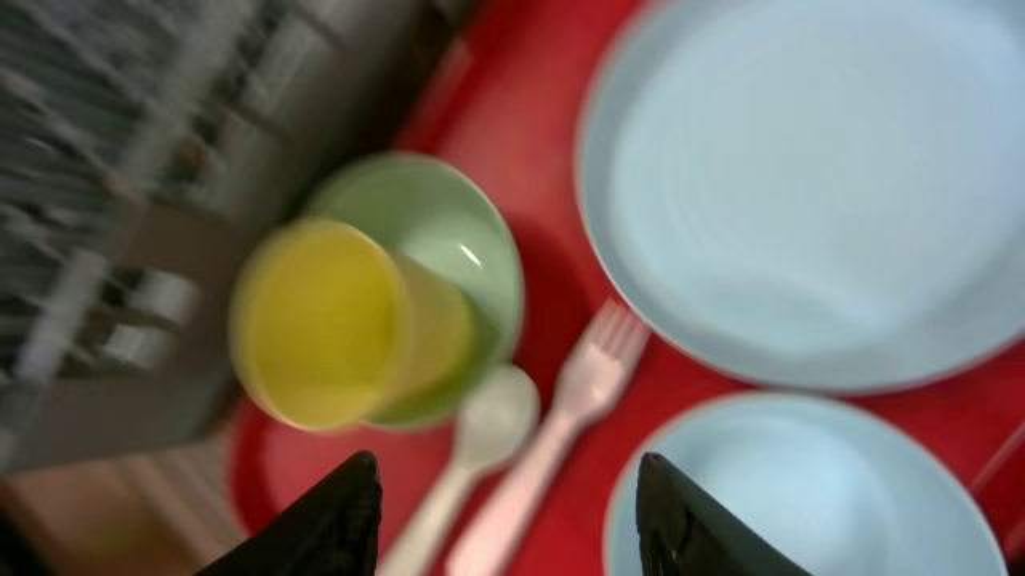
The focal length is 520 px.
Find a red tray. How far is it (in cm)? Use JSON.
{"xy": [492, 122], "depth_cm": 26.9}
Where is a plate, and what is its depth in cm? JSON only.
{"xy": [803, 146], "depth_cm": 21.9}
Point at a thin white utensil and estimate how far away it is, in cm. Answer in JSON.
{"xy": [606, 354], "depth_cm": 23.5}
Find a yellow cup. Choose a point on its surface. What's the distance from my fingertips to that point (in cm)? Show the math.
Where the fingertips would meet: pixel (506, 477), depth ≈ 9.5 cm
Yellow cup: pixel (349, 322), depth ≈ 23.2 cm
Ahead = object depth - fingertip depth = 23.2 - 9.5 = 13.7 cm
Right of the fingertips ≈ -7.0 cm
Down from the fingertips ≈ -1.9 cm
Straight-line distance = √(ahead² + right² + down²) = √(13.7² + (-7.0)² + (-1.9)²) = 15.5 cm
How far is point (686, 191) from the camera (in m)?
0.233
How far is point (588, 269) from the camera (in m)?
0.247
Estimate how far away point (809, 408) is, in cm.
18.0
